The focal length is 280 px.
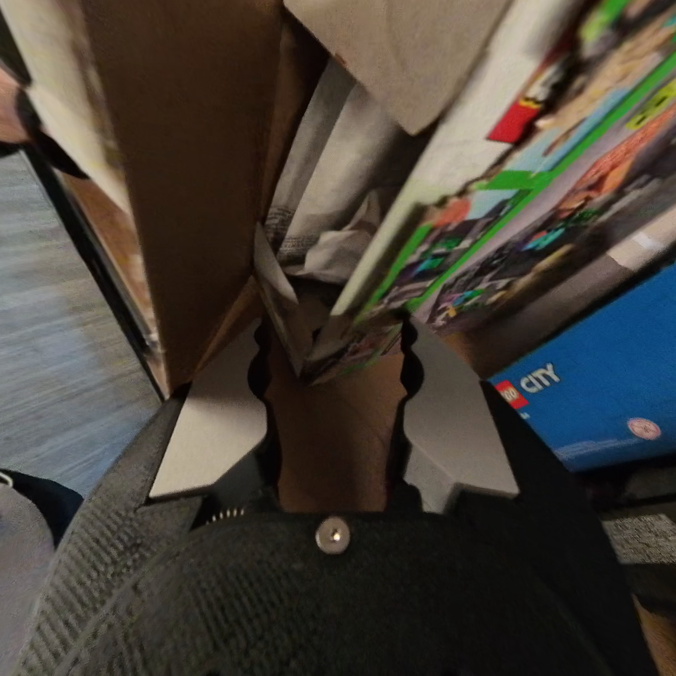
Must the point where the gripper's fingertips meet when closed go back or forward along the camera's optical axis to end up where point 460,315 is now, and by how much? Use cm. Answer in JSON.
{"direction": "forward", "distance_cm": 4.2}

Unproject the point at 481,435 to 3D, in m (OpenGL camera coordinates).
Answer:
(0.037, -0.025, -0.073)

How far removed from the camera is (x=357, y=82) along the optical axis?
92 millimetres

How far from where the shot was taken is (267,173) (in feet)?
0.403

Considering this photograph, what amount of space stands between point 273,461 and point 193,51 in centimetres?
9.7

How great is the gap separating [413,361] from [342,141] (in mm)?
84

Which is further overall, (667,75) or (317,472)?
(317,472)

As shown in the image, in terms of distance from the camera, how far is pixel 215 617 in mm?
41

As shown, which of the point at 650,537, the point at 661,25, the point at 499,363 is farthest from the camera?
the point at 499,363

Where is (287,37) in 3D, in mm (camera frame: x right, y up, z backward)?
(-16, 95, -90)

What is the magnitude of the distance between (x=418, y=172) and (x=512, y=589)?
0.083 meters

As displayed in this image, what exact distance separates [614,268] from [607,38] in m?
0.201

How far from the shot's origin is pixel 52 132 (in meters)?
0.086

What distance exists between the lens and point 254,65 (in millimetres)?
81

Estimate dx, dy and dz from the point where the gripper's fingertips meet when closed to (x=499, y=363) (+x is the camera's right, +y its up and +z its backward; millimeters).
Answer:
(137, -34, -85)

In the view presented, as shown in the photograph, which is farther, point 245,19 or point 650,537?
point 650,537

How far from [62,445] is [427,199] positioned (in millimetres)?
1465

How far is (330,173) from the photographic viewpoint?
0.367 feet

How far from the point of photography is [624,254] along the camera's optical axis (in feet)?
0.578

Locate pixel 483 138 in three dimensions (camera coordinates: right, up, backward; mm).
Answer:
(35, 47, -67)

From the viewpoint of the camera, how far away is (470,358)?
231 mm

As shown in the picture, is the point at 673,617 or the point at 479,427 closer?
the point at 479,427

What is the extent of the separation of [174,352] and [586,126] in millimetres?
153

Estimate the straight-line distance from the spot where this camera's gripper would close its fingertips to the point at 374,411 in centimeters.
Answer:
6.9

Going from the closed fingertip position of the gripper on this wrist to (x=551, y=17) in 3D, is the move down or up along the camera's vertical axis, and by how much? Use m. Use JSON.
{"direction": "up", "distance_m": 0.044}

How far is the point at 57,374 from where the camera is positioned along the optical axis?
114.0 cm

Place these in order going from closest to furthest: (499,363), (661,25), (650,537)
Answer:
1. (661,25)
2. (650,537)
3. (499,363)
